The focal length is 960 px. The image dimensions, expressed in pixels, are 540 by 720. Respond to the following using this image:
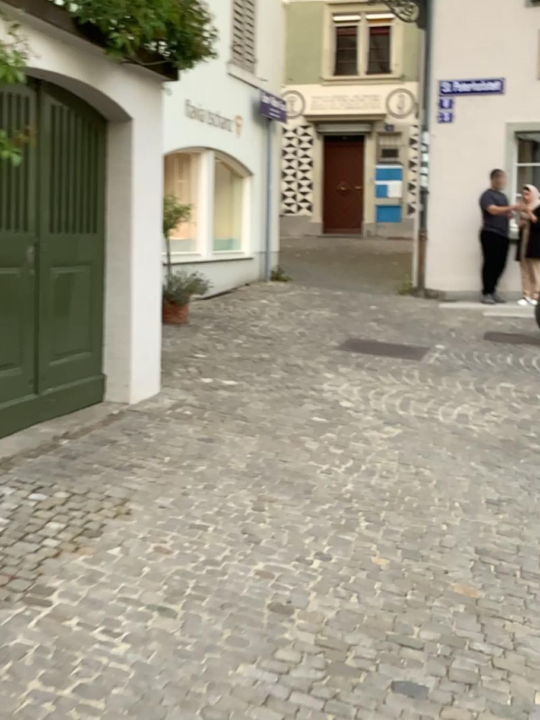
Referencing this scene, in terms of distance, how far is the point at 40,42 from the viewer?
15.2 feet

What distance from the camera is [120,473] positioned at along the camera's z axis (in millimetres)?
4647

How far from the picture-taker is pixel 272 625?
10.7 feet

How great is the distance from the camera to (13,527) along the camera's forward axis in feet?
12.6

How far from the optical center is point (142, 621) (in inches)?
126

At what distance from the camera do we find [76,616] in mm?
3185

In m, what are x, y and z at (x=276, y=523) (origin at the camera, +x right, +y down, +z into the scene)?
(0.02, 0.71, 4.21)

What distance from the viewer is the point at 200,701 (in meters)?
2.78

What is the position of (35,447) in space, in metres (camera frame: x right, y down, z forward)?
(-1.21, 0.45, 4.92)

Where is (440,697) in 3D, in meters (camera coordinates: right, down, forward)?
(0.51, 1.01, 2.96)

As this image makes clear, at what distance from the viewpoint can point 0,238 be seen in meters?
4.56

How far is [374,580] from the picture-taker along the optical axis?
3.73 meters
